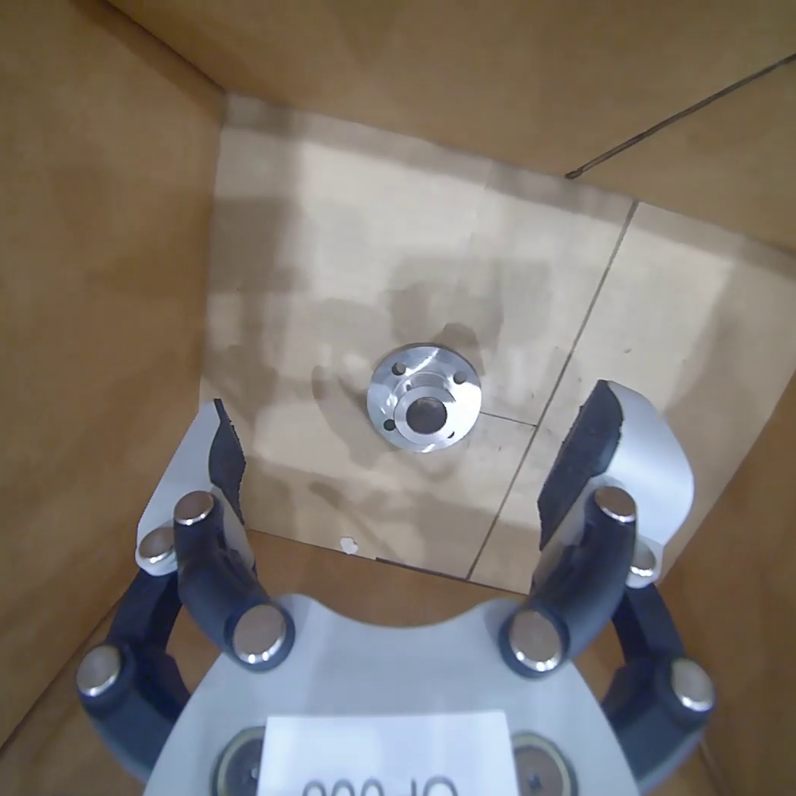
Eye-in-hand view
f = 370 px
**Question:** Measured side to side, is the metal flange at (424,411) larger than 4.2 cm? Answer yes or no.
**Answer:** yes

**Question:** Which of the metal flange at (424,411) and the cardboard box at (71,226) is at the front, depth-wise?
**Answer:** The cardboard box is nearer.

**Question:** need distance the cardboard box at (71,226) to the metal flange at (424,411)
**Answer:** Looks like 14.2 cm.

